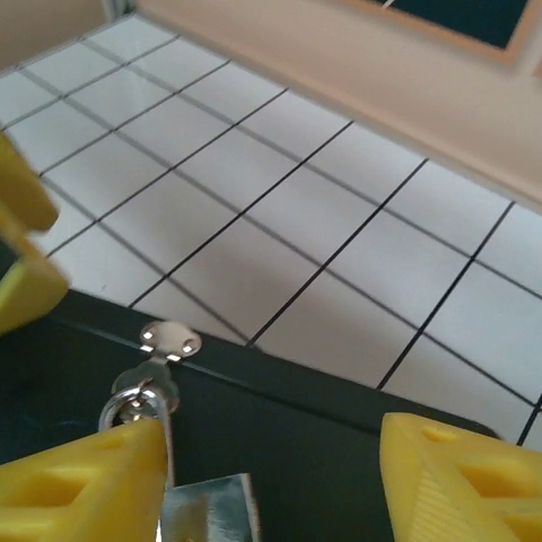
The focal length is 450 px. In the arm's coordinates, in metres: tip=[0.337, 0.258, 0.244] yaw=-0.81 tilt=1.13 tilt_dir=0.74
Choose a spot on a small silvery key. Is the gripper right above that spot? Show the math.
Small silvery key: pixel (169, 340)
Going straight down, the gripper lands at: (264, 502)
Gap right in the picture ≈ -0.034 m
Gap up in the picture ≈ 0.052 m
Picture right, in the arm's axes = (cos(yaw), sin(yaw)) = (cos(-0.81), sin(-0.81)) = (0.689, -0.724)
Picture up, in the arm's axes = (-sin(yaw), cos(yaw)) = (0.724, 0.689)
Move = gap right × picture right + gap up × picture up = -0.034 × (0.689, -0.724) + 0.052 × (0.724, 0.689) = (0.014, 0.060) m
Target = tip + move = (0.337, 0.258) + (0.014, 0.060) = (0.351, 0.318) m
Distance to move = √(0.014² + 0.060²) = 0.062 m
Lined up (within 0.02 m)? 0.062 ≥ 0.02, so no
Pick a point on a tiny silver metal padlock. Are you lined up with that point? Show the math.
Tiny silver metal padlock: pixel (208, 514)
Going straight down, the gripper lands at: (264, 502)
Gap right in the picture ≈ -0.018 m
Gap up in the picture ≈ -0.004 m
Picture right, in the arm's axes = (cos(yaw), sin(yaw)) = (cos(-0.81), sin(-0.81)) = (0.689, -0.724)
Picture up, in the arm's axes = (-sin(yaw), cos(yaw)) = (0.724, 0.689)
Move = gap right × picture right + gap up × picture up = -0.018 × (0.689, -0.724) + (-0.004) × (0.724, 0.689) = (-0.015, 0.010) m
Target = tip + move = (0.337, 0.258) + (-0.015, 0.010) = (0.322, 0.268) m
Distance to move = √((-0.015)² + 0.010²) = 0.018 m
Lined up (within 0.02 m)? 0.018 < 0.02, so yes
